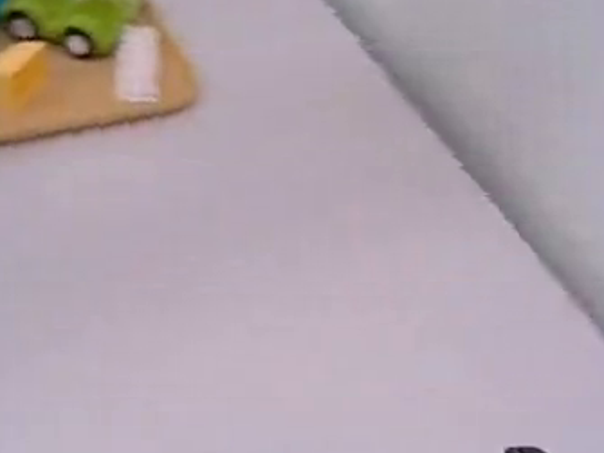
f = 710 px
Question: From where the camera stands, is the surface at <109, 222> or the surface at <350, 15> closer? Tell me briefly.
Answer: The surface at <109, 222> is closest.

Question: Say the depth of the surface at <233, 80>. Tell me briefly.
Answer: It's 23.2 inches away.

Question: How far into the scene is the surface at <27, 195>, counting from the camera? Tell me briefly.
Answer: Approximately 18.0 inches.

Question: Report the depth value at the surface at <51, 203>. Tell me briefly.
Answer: About 18.0 inches.

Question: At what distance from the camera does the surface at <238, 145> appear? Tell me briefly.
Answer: Roughly 21.2 inches from the viewpoint.

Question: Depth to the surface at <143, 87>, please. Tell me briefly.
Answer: It's about 21.4 inches away.

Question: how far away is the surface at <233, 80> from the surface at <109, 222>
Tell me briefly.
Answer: 7.5 inches or so.

